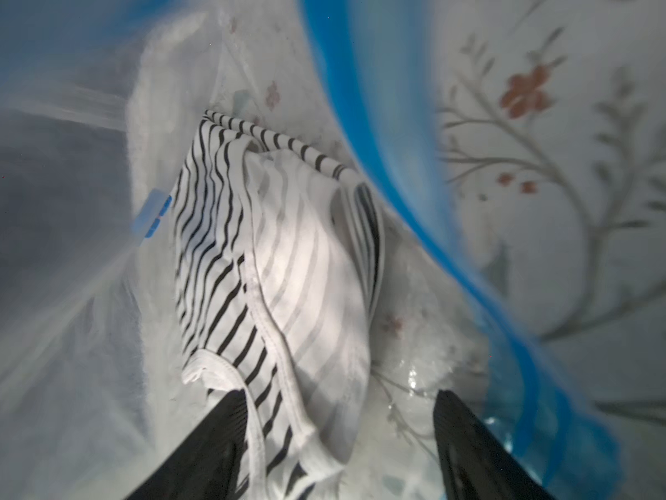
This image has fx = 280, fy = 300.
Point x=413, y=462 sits 11.2 centimeters from the camera.
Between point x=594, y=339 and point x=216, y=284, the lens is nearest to point x=594, y=339.
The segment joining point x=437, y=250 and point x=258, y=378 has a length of 11.5 centimeters.
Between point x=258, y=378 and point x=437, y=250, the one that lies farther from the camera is point x=258, y=378.
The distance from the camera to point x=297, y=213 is 13.0 centimeters.
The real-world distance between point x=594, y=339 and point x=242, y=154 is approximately 17.3 centimeters.
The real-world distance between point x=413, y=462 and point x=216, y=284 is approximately 15.0 centimeters.
